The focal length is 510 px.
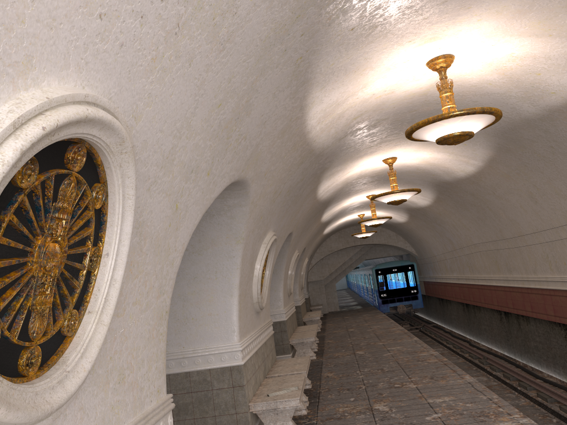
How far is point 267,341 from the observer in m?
8.49

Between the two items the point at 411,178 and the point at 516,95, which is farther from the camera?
the point at 411,178

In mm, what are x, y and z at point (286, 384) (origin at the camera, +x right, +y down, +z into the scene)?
(39, 2312, 6925)

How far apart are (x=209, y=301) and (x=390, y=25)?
3.66 m

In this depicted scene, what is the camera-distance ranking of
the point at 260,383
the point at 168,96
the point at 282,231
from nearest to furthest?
the point at 168,96
the point at 260,383
the point at 282,231

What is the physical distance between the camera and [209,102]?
307cm

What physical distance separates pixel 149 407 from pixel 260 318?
4.99 metres

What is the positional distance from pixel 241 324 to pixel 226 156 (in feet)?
9.88

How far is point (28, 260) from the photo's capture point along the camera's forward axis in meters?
1.77

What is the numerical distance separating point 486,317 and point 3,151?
16.2 m

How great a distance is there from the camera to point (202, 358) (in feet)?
20.0

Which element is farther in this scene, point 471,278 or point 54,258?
point 471,278

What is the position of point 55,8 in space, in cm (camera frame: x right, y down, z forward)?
(-69, -62, 156)

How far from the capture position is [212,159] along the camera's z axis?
3622 millimetres

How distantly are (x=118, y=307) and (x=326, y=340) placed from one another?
42.9 ft

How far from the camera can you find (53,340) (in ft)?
7.25

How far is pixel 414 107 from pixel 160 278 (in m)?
5.08

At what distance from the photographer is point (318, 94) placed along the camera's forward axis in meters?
4.95

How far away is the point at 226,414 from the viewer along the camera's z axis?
6.01 m

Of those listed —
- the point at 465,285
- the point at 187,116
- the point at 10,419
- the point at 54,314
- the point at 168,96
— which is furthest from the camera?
the point at 465,285

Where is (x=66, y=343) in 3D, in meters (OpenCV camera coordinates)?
(-0.89, 0.54, 2.11)

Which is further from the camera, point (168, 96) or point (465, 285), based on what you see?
point (465, 285)

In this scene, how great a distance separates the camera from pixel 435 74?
6.03 m
